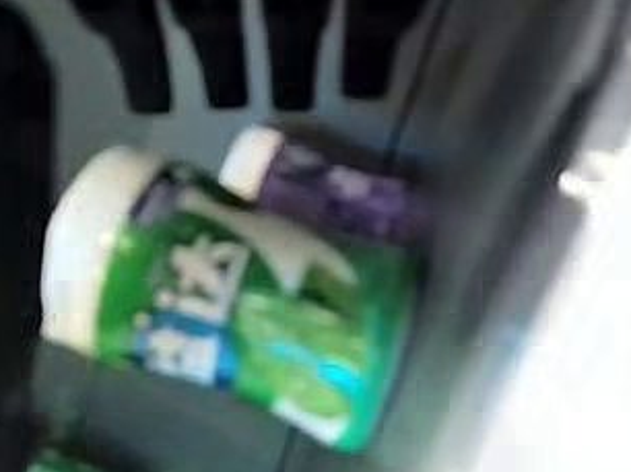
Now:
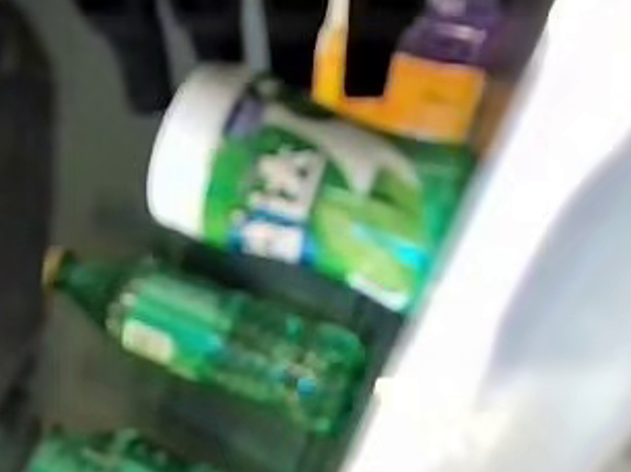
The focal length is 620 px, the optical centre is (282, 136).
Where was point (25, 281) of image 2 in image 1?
on the gripper
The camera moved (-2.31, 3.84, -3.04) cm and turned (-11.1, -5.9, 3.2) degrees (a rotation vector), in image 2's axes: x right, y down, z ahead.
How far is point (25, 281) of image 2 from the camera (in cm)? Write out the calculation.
In image 1: it moves with the camera, so can't triangulate
Depth ≈ 8.4 cm
